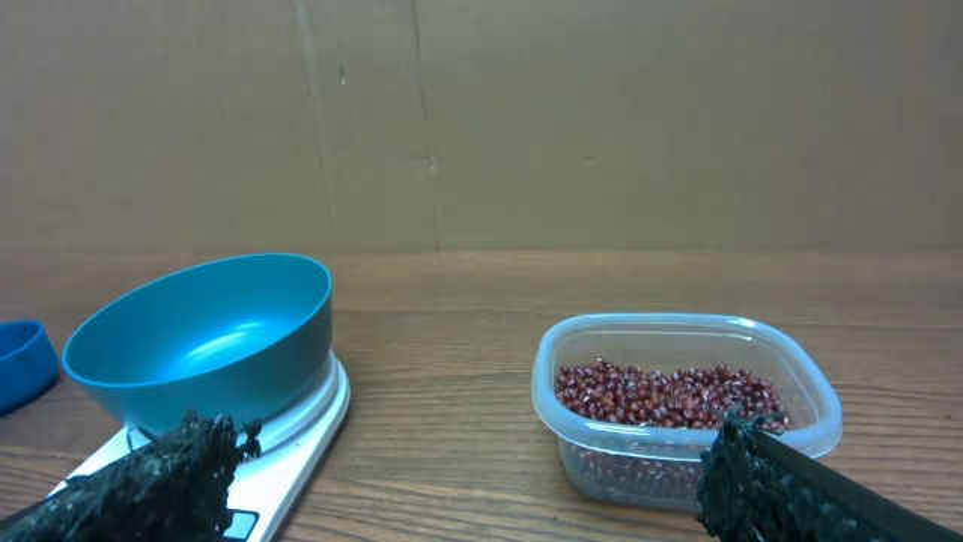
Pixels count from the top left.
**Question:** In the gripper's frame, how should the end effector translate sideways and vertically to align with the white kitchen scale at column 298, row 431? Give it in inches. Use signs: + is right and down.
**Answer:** -4.8, 6.5

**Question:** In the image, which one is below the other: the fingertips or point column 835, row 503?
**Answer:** point column 835, row 503

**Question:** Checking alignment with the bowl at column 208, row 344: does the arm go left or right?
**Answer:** left

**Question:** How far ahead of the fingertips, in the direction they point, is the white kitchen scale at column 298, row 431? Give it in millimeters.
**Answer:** 180

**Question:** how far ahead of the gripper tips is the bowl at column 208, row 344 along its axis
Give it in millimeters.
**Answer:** 260

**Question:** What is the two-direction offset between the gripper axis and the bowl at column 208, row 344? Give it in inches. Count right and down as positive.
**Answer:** -8.7, 5.9

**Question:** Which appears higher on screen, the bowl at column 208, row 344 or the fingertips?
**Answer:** the bowl at column 208, row 344

